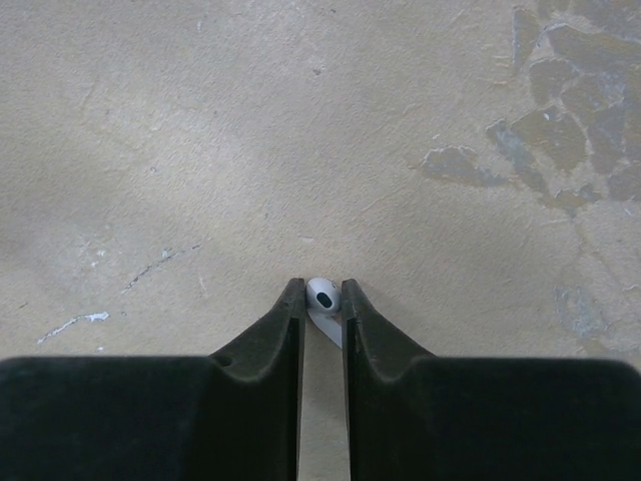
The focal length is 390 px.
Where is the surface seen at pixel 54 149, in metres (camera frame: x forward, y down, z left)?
(0.148, -0.036, 0.104)

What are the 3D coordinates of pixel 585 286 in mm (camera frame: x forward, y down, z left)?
(156, 16, -104)

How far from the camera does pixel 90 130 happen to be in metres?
0.147

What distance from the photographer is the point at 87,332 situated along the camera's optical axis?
154 millimetres

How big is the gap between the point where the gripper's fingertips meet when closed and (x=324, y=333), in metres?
0.019

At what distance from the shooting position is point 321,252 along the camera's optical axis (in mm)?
153

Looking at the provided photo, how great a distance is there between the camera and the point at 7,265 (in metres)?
0.151

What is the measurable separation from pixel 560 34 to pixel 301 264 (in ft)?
0.431

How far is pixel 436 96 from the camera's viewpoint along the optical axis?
0.148m

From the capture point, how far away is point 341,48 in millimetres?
146

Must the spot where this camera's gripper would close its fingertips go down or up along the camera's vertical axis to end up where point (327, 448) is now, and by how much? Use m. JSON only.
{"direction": "down", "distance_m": 0.067}

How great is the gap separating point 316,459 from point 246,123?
13.7cm

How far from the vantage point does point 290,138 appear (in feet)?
0.488

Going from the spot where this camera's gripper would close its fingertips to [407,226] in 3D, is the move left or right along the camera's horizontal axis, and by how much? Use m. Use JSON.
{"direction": "right", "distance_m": 0.032}

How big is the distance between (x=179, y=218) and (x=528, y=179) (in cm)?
13.6

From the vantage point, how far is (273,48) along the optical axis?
14.6cm

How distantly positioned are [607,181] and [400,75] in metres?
0.091

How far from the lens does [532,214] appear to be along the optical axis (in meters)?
0.153

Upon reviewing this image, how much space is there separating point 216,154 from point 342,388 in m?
0.104

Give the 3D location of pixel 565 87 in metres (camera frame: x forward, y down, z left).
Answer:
(0.149, -0.061, -0.091)

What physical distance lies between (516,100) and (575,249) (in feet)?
0.206

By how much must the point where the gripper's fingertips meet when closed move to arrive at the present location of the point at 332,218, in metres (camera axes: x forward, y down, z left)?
(0.002, -0.026, -0.003)
